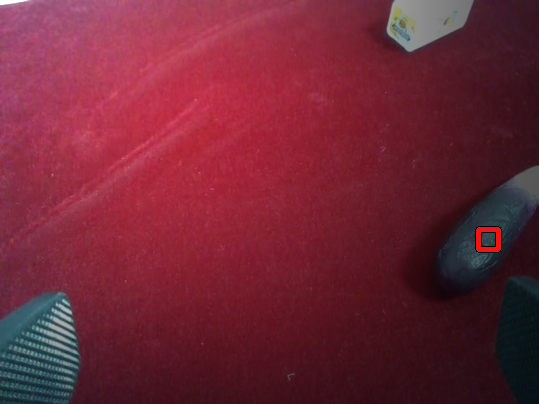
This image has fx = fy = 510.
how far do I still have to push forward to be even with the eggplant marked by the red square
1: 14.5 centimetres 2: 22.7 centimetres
2
